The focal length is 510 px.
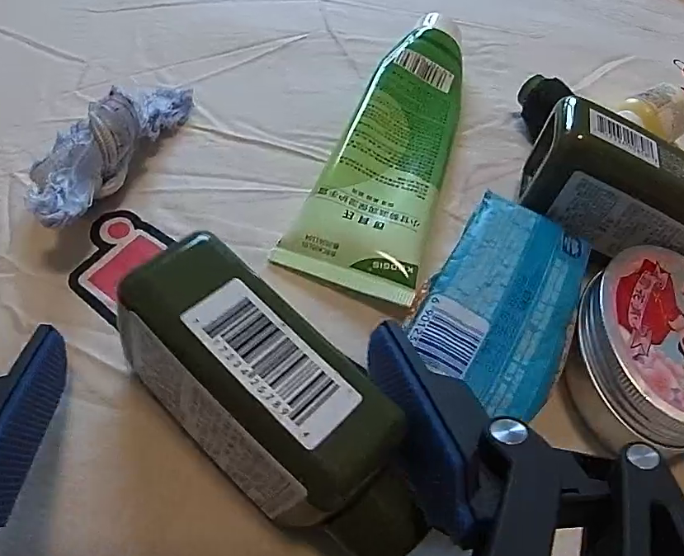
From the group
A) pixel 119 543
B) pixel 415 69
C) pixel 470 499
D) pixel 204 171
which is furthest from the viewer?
pixel 415 69

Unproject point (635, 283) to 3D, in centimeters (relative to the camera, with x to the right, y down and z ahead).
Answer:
(9.3, 0.5, 14.1)

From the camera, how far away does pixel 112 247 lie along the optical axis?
0.147 meters

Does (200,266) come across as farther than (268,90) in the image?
No

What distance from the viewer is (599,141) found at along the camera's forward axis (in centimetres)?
14.8

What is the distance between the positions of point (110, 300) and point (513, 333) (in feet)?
0.372

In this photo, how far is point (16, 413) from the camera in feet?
0.254

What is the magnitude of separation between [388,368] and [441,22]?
19.0 centimetres

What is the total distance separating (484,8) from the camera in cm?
30.5

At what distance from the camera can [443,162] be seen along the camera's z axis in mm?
189

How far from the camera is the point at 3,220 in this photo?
14.6cm

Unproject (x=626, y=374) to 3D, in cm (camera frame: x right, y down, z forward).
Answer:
(7.9, 2.8, 12.2)

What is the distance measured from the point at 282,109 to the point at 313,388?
0.146 m

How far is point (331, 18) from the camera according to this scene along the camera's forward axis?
26.0 centimetres

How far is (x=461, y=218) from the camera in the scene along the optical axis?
181 millimetres

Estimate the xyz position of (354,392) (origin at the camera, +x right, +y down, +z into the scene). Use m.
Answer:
(0.003, 0.021, 0.093)

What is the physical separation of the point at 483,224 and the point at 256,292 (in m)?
0.084

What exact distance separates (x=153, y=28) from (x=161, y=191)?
0.427 ft

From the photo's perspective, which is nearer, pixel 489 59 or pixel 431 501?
pixel 431 501

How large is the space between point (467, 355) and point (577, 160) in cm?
7.4

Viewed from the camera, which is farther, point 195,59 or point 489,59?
point 489,59

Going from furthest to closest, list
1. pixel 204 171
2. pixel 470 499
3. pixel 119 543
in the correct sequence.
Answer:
pixel 204 171 > pixel 119 543 > pixel 470 499

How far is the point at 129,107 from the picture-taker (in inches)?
5.85
